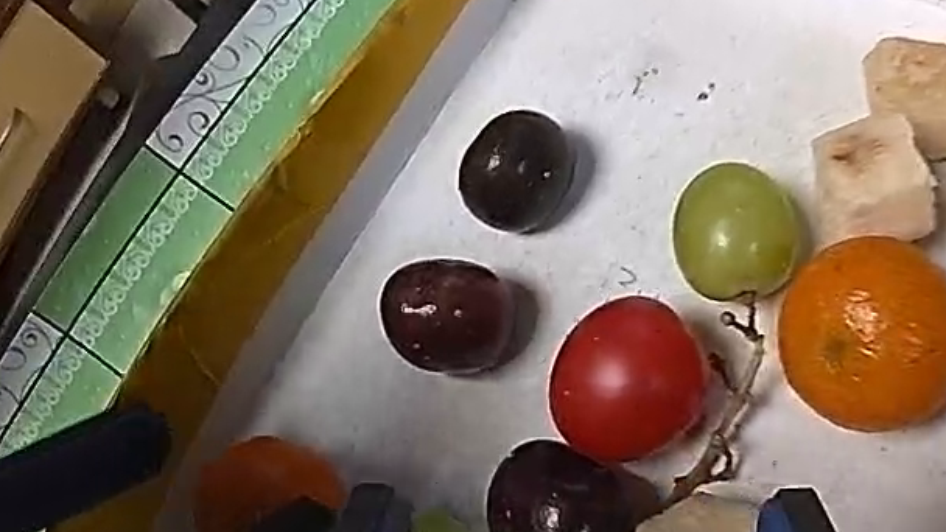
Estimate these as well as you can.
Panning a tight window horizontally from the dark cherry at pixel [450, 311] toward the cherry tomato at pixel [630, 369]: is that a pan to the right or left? right
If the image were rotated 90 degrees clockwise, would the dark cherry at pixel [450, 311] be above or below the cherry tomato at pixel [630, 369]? above
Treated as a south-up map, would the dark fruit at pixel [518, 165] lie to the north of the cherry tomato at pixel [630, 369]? no
